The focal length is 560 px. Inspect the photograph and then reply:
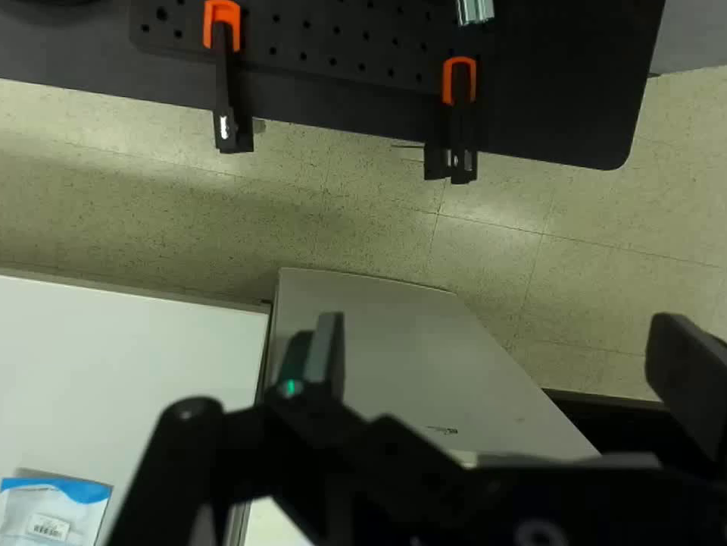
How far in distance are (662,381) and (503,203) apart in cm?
135.6

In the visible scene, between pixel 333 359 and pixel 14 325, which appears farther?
pixel 14 325

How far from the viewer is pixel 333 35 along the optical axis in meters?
0.474

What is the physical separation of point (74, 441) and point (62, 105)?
87.5cm

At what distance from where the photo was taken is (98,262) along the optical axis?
1424 mm

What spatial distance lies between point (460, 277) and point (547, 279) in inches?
9.74

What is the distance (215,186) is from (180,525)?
138.5 centimetres

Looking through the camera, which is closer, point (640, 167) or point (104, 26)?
point (104, 26)

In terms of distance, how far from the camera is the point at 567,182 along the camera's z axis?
145.2cm

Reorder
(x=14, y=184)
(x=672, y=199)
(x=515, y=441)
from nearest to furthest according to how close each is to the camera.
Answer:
(x=515, y=441), (x=14, y=184), (x=672, y=199)

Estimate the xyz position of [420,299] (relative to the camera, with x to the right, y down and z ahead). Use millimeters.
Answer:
(141, 66, 1353)

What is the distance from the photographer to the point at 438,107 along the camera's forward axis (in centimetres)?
50.5

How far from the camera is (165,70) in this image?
0.484 m

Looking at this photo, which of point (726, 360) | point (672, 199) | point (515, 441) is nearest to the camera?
point (726, 360)

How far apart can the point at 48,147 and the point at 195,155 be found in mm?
331

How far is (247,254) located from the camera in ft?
4.756

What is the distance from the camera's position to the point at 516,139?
508 mm

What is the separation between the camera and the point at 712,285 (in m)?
1.561

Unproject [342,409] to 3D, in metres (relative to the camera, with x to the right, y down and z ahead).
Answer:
(-0.004, 0.027, 0.111)

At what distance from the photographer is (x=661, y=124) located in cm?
143.0

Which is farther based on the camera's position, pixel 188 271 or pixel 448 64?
pixel 188 271

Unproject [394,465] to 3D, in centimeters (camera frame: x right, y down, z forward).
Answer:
(0.5, 3.0, 8.7)

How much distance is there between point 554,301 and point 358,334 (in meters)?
0.742
